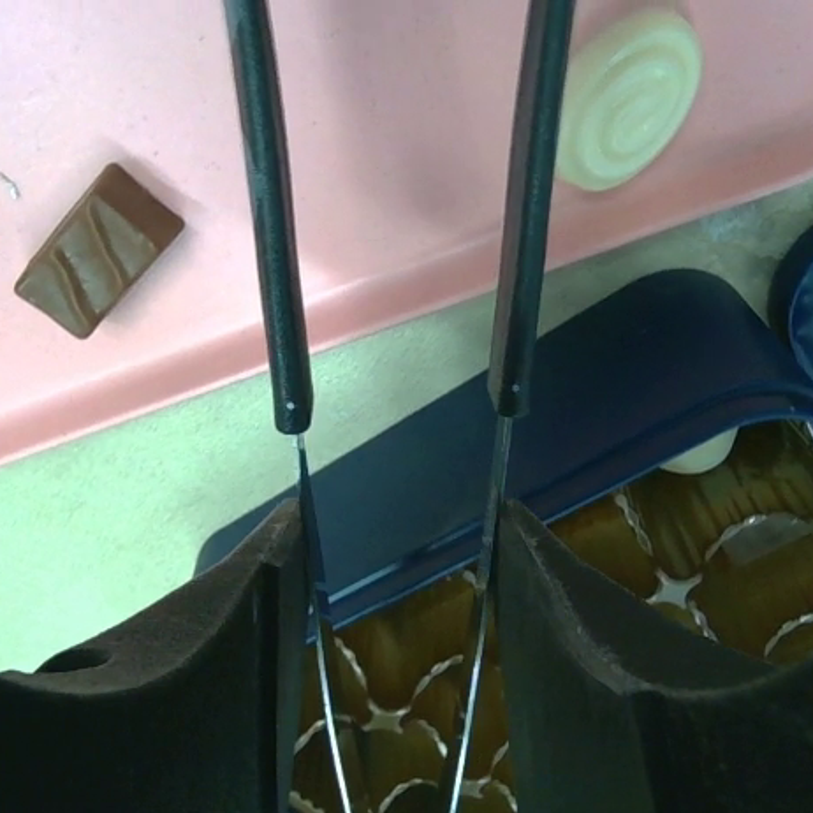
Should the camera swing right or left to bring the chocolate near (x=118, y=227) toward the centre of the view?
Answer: left
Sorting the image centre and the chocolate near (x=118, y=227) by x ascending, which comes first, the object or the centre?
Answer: the object
